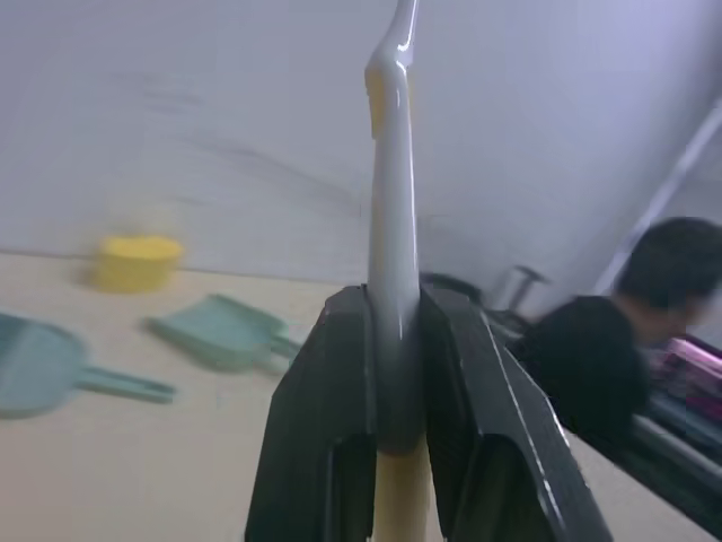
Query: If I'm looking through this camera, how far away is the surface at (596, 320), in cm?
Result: 89.6 cm
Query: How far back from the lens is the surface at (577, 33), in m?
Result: 0.853 m
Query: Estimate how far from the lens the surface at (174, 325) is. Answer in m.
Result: 0.436 m
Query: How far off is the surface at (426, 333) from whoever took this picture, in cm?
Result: 8.2 cm
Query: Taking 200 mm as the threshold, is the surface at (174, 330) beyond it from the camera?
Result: Yes
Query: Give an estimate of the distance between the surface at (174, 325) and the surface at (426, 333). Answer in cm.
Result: 40.7 cm
